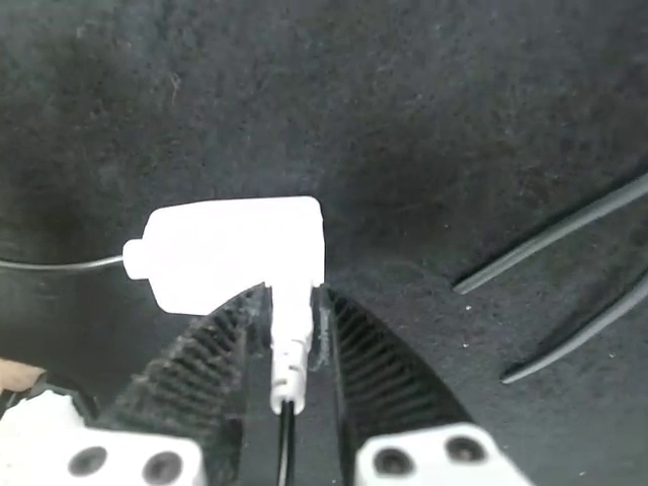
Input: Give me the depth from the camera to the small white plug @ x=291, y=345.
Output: Roughly 11.7 centimetres from the viewpoint.
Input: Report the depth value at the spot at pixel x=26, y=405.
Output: Close to 18.7 centimetres.
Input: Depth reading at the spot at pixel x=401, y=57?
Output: About 10.6 centimetres.
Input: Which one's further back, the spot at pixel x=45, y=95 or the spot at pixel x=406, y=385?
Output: The spot at pixel x=45, y=95.
